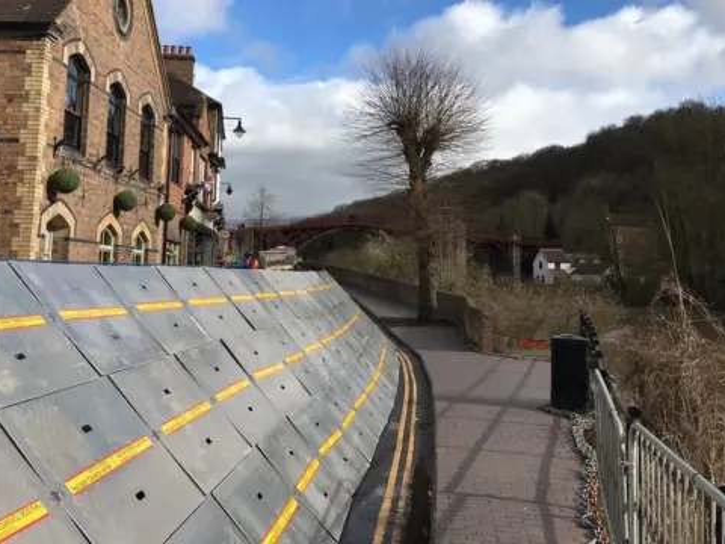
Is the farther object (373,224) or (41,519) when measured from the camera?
(373,224)

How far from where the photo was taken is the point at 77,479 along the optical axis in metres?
3.33

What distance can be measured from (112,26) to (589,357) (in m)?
14.2

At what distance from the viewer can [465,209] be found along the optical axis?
27.3 meters

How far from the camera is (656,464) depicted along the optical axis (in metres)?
3.53

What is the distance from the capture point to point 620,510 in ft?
14.3

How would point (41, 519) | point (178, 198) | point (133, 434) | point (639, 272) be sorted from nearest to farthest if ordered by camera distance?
point (41, 519) < point (133, 434) < point (178, 198) < point (639, 272)

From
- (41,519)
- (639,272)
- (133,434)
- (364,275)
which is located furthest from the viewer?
(639,272)

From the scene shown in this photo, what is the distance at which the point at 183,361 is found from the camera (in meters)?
5.41

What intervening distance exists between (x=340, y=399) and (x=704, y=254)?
55493mm

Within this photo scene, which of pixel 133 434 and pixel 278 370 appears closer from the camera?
pixel 133 434

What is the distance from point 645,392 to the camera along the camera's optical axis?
8656 mm

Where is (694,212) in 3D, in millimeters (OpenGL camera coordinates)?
(30647, 5512, -54556)

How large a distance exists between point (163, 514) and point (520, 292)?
67.3 ft

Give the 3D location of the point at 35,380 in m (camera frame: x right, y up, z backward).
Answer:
(-2.06, -0.68, -3.66)

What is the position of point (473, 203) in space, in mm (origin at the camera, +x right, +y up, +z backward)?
(5371, 3323, -28416)

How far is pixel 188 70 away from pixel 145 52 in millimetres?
12565

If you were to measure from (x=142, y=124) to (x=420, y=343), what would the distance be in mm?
11278

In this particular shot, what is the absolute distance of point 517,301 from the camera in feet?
70.4

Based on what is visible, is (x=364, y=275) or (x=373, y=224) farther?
(x=373, y=224)

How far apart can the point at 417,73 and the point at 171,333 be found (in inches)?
907

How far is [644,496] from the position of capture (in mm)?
3840

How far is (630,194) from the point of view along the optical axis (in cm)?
8029
